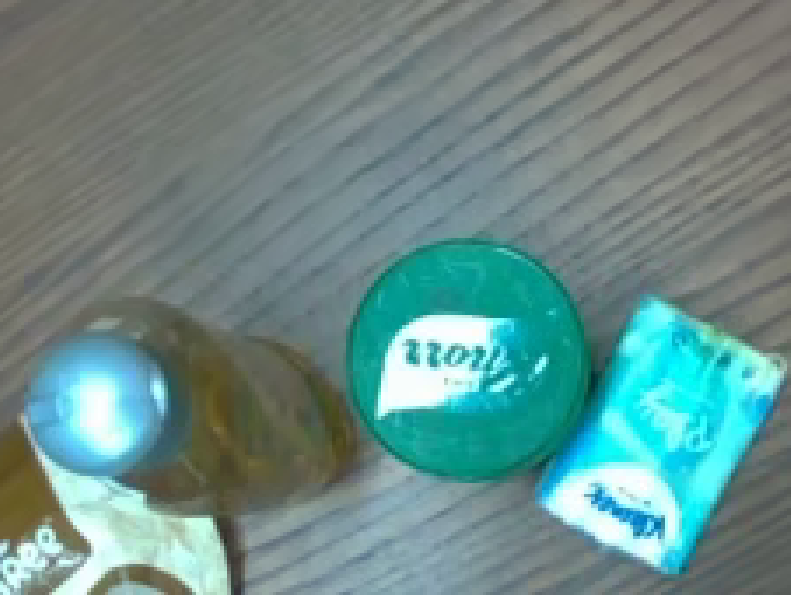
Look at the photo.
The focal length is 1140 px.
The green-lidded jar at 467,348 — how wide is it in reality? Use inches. Looks like 2.5 in.
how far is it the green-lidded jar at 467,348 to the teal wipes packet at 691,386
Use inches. Best guess: 3.5 in.
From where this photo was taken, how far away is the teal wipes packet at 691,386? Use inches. The teal wipes packet at 691,386 sits about 13.7 in away.
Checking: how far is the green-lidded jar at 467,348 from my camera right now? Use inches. Somewhere near 11.8 in.
